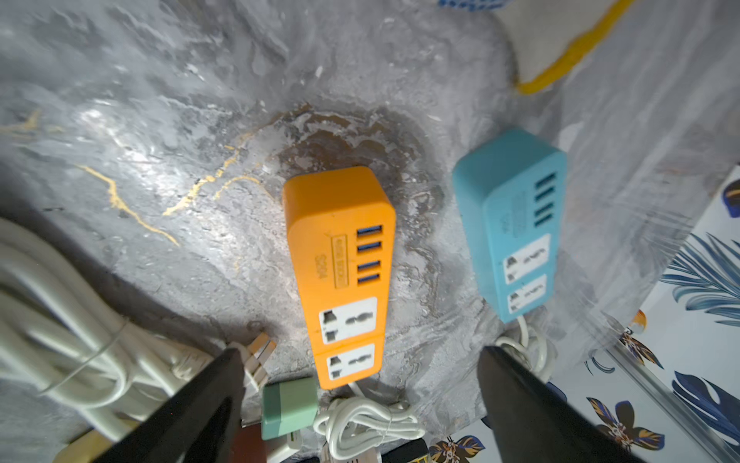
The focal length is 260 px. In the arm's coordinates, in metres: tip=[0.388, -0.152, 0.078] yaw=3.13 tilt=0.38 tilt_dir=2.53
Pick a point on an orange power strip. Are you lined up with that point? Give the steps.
Orange power strip: at (340, 272)
Spot straight below the gripper: (338, 275)
Gap right in the picture ≈ 0.001 m
Gap up in the picture ≈ 0.001 m
Picture right, in the arm's axes = (cos(yaw), sin(yaw)) = (cos(3.13), sin(3.13)) = (-1.000, 0.012)
Picture up, in the arm's axes = (-sin(yaw), cos(yaw)) = (-0.012, -1.000)
Move = gap right × picture right + gap up × picture up = 0.001 × (-1.000, 0.012) + 0.001 × (-0.012, -1.000) = (-0.001, -0.001) m
New position = tip + move = (0.388, -0.152) + (-0.001, -0.001) = (0.387, -0.153) m
Length of the move = √((-0.001)² + (-0.001)²) = 0.001 m
Lined up (within 0.02 m)? 0.001 < 0.02, so yes
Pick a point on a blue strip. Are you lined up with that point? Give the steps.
Blue strip: at (516, 224)
Spot straight below the gripper: (338, 275)
Gap right in the picture ≈ 0.106 m
Gap up in the picture ≈ 0.003 m
Picture right, in the arm's axes = (cos(yaw), sin(yaw)) = (cos(3.13), sin(3.13)) = (-1.000, 0.012)
Picture up, in the arm's axes = (-sin(yaw), cos(yaw)) = (-0.012, -1.000)
Move = gap right × picture right + gap up × picture up = 0.106 × (-1.000, 0.012) + 0.003 × (-0.012, -1.000) = (-0.106, -0.002) m
New position = tip + move = (0.388, -0.152) + (-0.106, -0.002) = (0.282, -0.154) m
Length of the move = √((-0.106)² + (-0.002)²) = 0.106 m
Lined up (within 0.02 m)? 0.106 ≥ 0.02, so no
